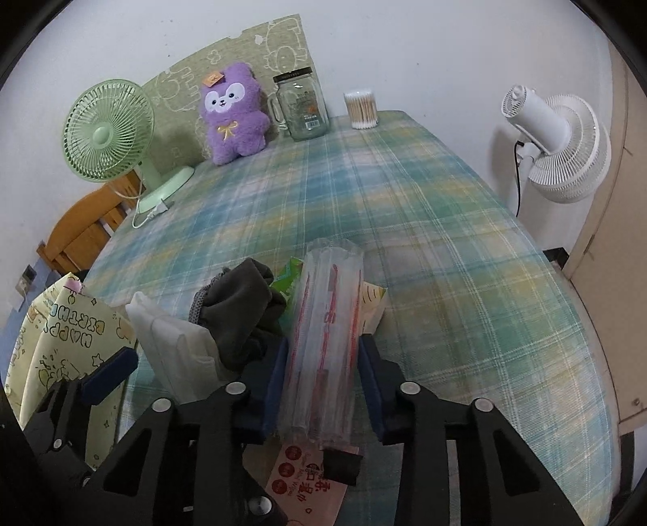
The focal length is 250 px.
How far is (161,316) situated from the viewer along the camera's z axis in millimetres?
109

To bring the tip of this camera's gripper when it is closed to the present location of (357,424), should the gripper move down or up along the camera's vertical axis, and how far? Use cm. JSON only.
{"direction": "down", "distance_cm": 4.2}

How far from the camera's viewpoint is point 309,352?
0.106 meters

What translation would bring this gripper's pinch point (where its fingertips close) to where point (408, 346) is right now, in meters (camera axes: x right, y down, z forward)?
(0.050, 0.004, 0.008)

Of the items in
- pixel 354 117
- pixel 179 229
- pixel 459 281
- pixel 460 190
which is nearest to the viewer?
pixel 459 281

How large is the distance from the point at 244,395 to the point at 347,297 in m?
0.066

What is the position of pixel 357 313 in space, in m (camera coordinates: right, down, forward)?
(0.017, 0.017, 0.118)

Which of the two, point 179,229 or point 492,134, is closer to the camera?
point 179,229

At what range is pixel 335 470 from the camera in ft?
0.311

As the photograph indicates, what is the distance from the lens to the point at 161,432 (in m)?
0.052

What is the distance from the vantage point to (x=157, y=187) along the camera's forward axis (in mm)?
464

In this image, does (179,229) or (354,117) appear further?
(354,117)

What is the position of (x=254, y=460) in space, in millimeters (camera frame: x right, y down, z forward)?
(-38, 105, 113)

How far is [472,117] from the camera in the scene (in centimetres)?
44.5

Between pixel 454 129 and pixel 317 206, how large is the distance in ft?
1.651

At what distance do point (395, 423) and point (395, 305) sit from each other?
0.098m

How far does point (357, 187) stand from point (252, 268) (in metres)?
0.180

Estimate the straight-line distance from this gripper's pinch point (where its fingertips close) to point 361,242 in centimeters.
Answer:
10.3

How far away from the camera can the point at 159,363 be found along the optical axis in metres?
0.109

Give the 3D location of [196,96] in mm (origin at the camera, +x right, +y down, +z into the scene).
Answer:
(-290, -421, 409)

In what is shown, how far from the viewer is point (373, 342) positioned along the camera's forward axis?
10.8cm

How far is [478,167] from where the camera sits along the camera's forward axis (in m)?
0.549

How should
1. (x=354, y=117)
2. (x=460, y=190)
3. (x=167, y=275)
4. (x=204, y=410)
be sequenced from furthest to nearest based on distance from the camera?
(x=354, y=117), (x=167, y=275), (x=460, y=190), (x=204, y=410)

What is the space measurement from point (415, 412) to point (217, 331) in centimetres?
9.8

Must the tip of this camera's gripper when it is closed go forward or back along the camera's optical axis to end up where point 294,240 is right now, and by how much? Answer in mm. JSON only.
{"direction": "forward", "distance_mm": 96}

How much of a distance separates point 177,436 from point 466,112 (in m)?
0.721
